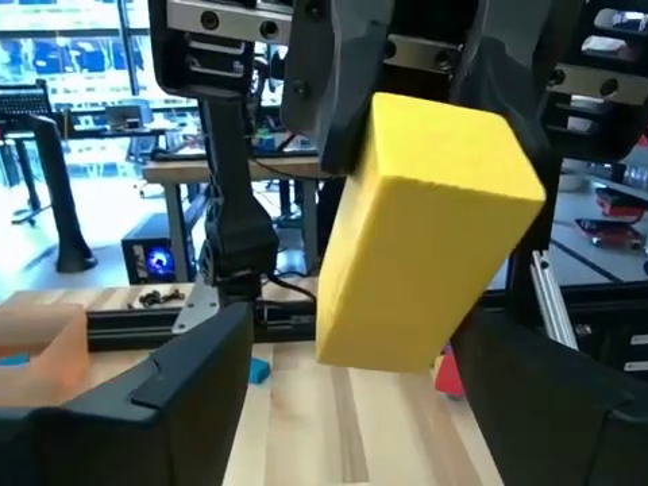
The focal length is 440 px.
Seen from the wrist camera, is moving the yellow block at (443, 193) toward the blue block at (261, 369) a move to the right or to the left?
left
Which way, closer to the camera or farther from it, must the blue block at (261, 369) be carried to arrive at the yellow block at (443, 193)?
closer
In image coordinates, must the blue block at (261, 369) move up or down to reach the yellow block at (443, 193)?
up
